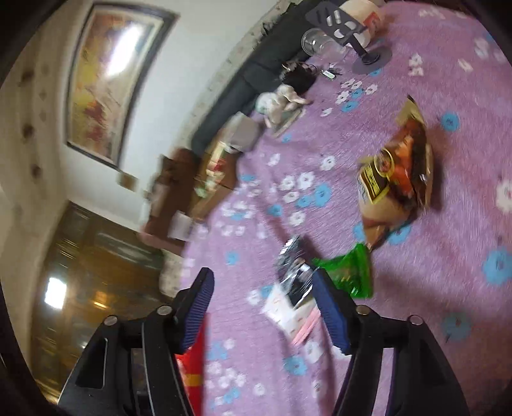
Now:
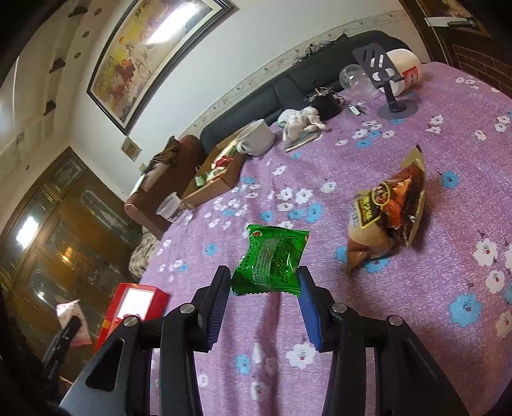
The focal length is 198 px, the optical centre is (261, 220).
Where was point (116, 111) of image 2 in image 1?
[100, 151]
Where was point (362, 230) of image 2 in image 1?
[374, 206]
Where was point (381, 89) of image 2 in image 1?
[348, 44]
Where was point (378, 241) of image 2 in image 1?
[393, 212]
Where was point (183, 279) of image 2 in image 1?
[216, 295]
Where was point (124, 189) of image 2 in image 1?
[134, 221]
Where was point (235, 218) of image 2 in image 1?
[246, 220]
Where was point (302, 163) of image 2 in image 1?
[294, 145]
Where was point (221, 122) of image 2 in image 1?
[205, 126]
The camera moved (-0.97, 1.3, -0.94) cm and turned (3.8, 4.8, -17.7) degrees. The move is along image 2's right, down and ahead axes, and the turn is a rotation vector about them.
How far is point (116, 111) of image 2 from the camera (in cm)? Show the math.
Same point in image 1: (100, 151)
Lens distortion: too large to triangulate
Depth by eye ≈ 161.5 cm
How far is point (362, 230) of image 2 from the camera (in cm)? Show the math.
Same point in image 1: (374, 206)
Lens distortion: too large to triangulate
Depth by eye ≈ 13.3 cm
